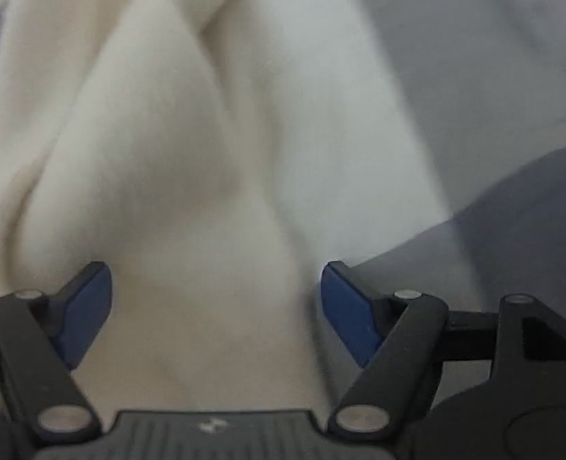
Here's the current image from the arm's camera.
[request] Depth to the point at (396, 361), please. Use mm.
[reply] approximately 78 millimeters
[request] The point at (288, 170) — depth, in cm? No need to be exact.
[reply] approximately 19 centimeters
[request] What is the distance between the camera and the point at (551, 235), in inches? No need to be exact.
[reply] approximately 6 inches
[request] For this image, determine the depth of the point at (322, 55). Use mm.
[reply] approximately 197 millimeters
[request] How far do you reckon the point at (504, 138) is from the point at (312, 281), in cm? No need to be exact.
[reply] approximately 8 centimeters
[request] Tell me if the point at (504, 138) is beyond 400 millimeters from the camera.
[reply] nope
